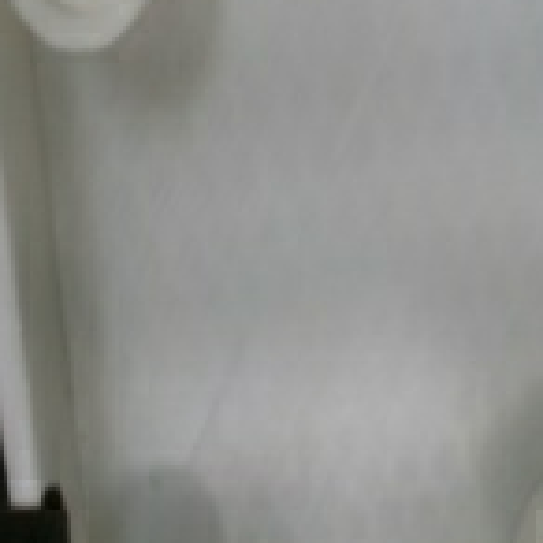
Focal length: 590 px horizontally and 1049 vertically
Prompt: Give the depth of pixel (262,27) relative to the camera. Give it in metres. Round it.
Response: 0.14 m, roughly.

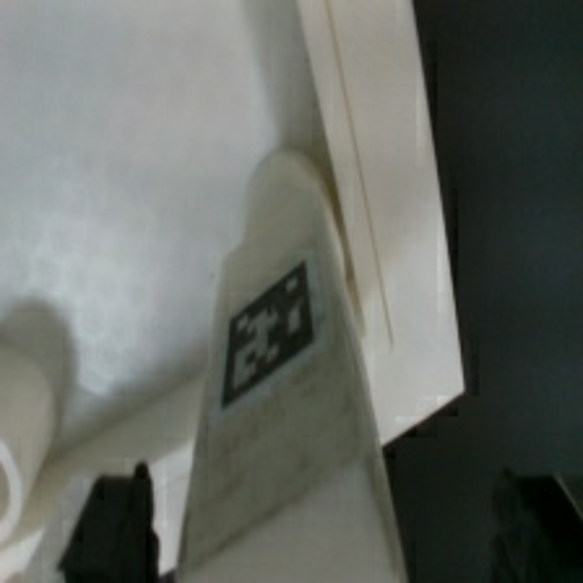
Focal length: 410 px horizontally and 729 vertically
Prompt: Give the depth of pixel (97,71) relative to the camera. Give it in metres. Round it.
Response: 0.13 m, roughly.

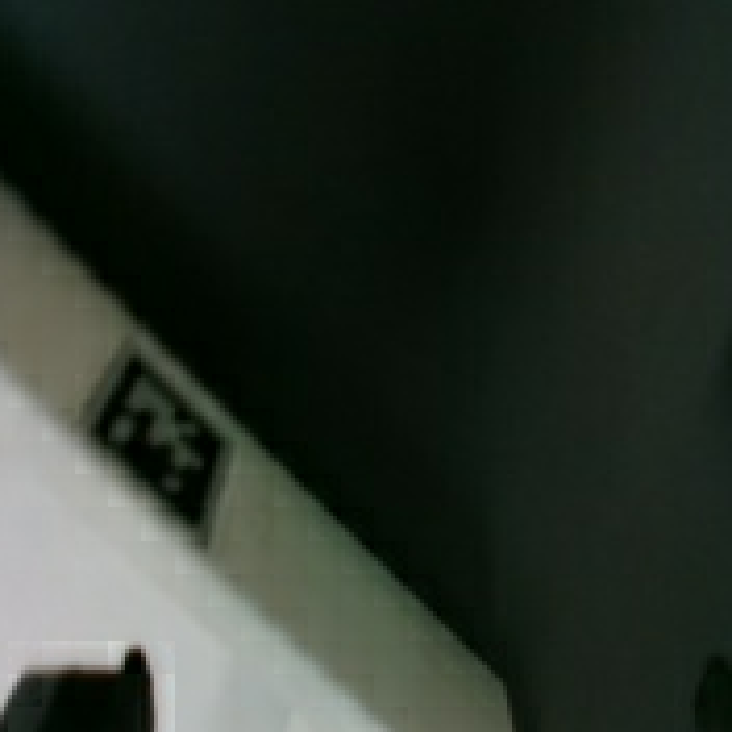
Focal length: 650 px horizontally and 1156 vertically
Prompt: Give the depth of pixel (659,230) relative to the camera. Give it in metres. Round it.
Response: 0.13 m, roughly.

